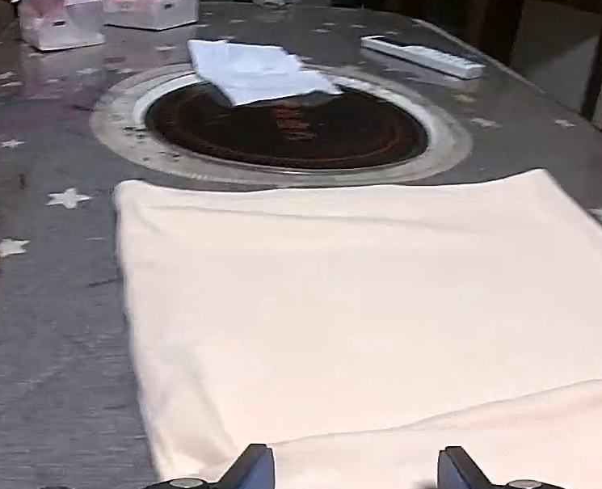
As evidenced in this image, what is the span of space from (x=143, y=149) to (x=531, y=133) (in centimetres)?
34.9

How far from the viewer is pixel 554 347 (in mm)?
248

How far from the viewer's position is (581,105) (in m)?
2.538

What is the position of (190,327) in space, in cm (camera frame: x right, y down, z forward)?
(-4.5, 3.3, 23.7)

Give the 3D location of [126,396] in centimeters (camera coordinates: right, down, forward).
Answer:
(-6.6, 5.5, 21.3)

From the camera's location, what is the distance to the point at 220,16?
861 millimetres

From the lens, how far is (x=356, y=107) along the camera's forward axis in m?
0.539

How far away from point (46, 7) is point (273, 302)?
59.1cm

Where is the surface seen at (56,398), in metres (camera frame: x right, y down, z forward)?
(-0.093, 0.056, 0.208)

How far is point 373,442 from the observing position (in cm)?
17.6

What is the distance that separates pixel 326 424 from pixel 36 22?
65.0 cm

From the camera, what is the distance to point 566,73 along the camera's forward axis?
2.605m

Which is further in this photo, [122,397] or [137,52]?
[137,52]

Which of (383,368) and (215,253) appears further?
(215,253)

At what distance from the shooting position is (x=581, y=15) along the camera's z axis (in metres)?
2.453

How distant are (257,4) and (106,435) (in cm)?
91.6

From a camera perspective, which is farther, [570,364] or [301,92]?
[301,92]

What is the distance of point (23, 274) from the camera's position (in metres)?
0.274

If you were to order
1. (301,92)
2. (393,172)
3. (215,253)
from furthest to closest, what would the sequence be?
(301,92)
(393,172)
(215,253)

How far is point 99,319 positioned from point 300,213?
125 mm

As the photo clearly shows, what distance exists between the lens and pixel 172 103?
507 millimetres

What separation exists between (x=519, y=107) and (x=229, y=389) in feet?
1.676

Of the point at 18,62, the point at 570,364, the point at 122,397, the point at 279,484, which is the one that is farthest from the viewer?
the point at 18,62
